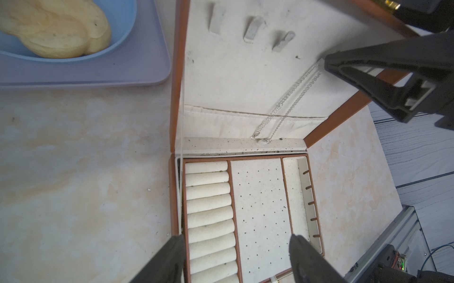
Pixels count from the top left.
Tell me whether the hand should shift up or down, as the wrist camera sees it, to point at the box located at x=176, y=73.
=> up
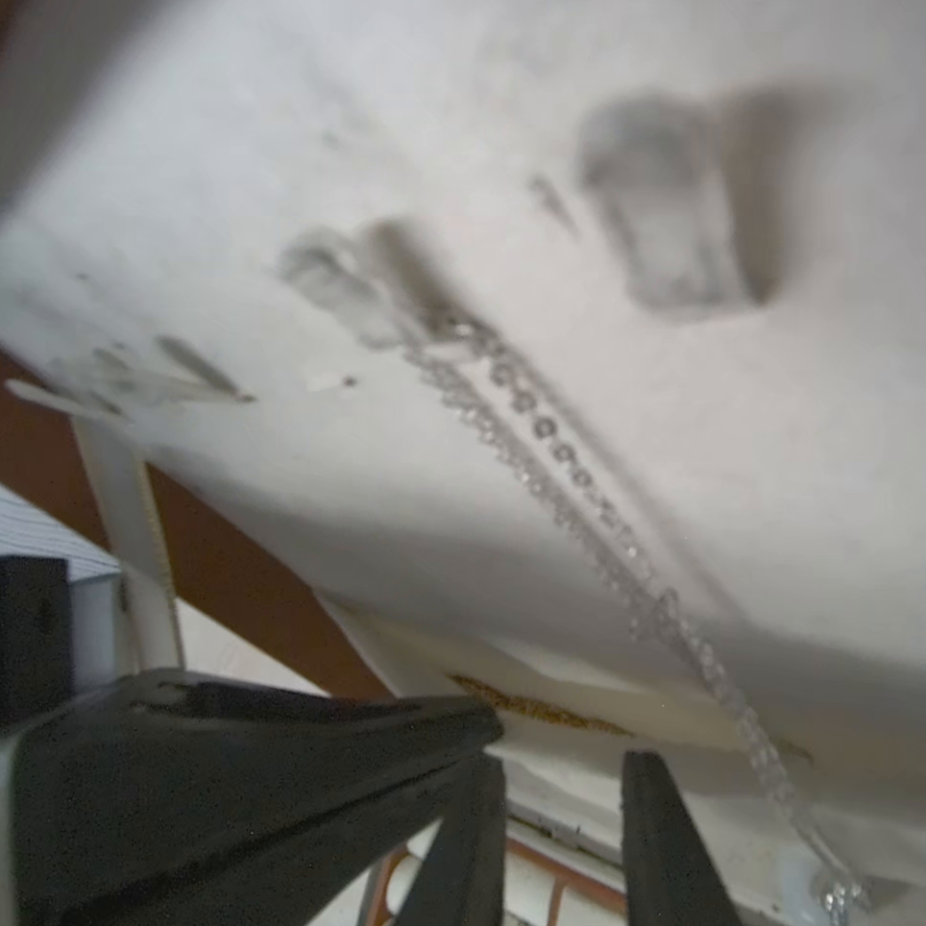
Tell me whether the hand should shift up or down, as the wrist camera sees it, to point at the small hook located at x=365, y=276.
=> up
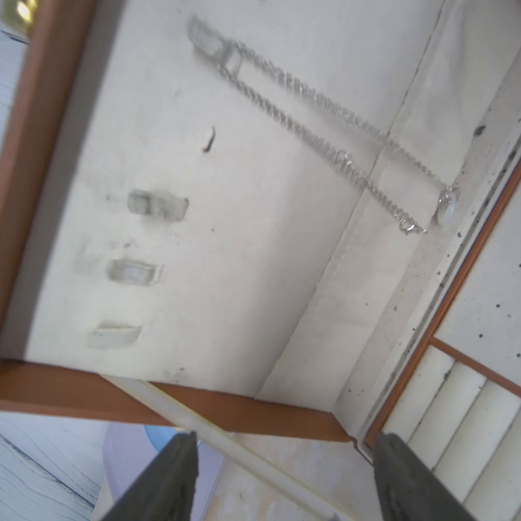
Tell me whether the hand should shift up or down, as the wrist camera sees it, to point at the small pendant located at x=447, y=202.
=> up
